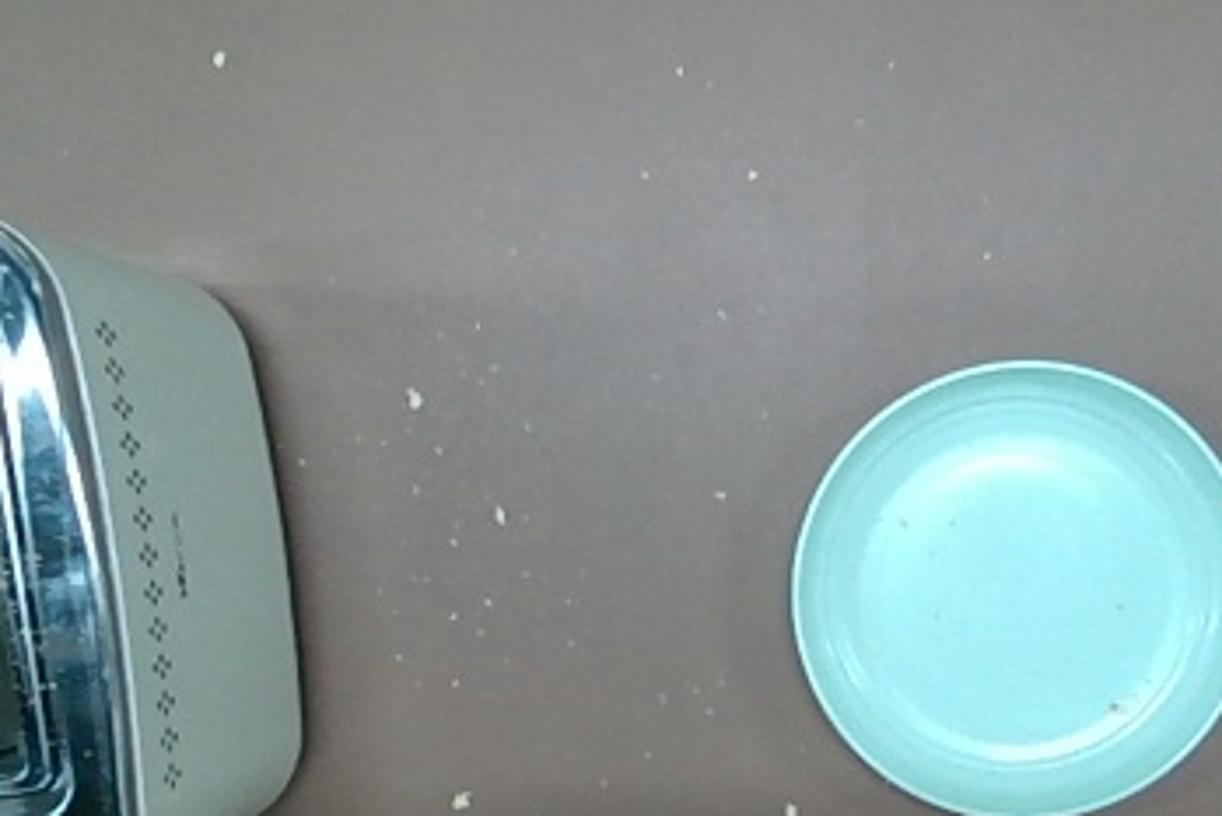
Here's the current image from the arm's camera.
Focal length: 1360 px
1. Which way must the pale green plate seen at <1020, 590> move to reach the toaster, left or right?
left
2. Is the measured width of the pale green plate seen at <1020, 590> below 30 centimetres? True or false?
true
